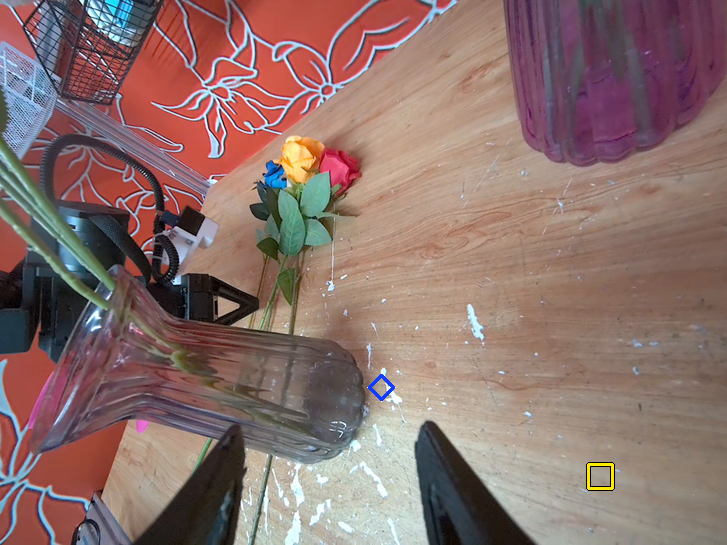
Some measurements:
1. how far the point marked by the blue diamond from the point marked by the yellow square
149 millimeters
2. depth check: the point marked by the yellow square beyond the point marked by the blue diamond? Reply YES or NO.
NO
